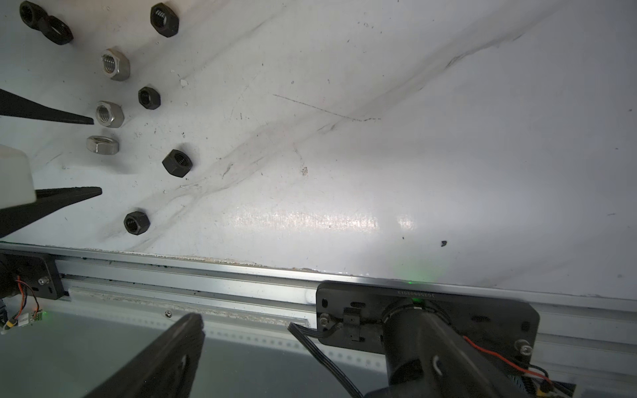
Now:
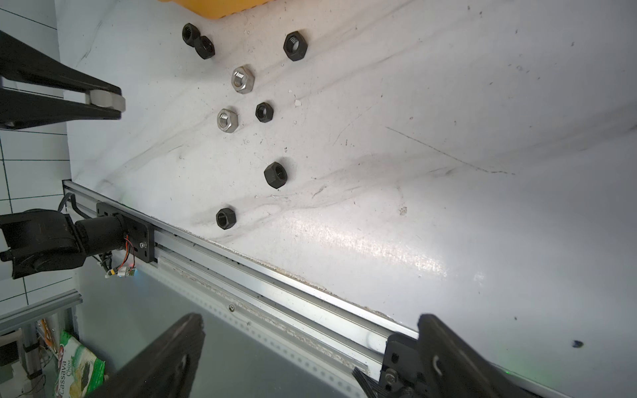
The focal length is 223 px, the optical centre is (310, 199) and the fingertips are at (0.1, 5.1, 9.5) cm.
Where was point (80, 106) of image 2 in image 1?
out of view
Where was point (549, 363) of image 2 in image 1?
[429, 263]
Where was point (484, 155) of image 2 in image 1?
[356, 106]
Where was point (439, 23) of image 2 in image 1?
out of view
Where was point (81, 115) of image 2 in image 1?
out of view
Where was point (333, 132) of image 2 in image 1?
[226, 107]
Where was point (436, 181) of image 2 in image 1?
[325, 138]
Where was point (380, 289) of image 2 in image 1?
[301, 247]
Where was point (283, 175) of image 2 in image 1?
[186, 162]
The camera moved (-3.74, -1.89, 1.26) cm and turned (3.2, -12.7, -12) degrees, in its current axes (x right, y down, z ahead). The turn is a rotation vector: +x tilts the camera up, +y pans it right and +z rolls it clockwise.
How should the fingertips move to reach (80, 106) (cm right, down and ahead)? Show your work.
In image 1: out of view, so can't triangulate
Estimated depth ≈ 16.8 cm
Right of the camera ≈ -17.4 cm
Down from the camera ≈ -6.6 cm
From the fingertips = (right, down, depth) − fingertips = (-17.4, -6.6, 16.8) − (0.1, 5.1, 9.5) = (-17.5, -11.7, 7.3) cm
If I closed now, would that point be between the fingertips? no
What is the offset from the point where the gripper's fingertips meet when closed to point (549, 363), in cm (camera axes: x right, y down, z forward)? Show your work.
In image 1: (429, 263)
Lens distortion: small
Corrected for the turn = (429, 263) rotated by (-3.2, 12.7, 12) degrees = (484, 322)
Parallax in x = 484 − 549 = -65 px
Pixels from centre = 484 − 310 = 174 px
Depth = (focal length × move right − pixels from centre × move ahead) / parallax = (223 × (-3.74) − 174 × 1.26) / (-65) = (-834.02 − 219.24) / (-65) = -1053.26 / (-65) = 16.2 cm
Right of the camera ≈ 17.5 cm
Down from the camera ≈ 11.1 cm
From the fingertips = (right, down, depth) − fingertips = (17.5, 11.1, 16.2) − (0.1, 5.1, 9.5) = (17.4, 6.0, 6.7) cm
If I closed now, would that point be between the fingertips? no
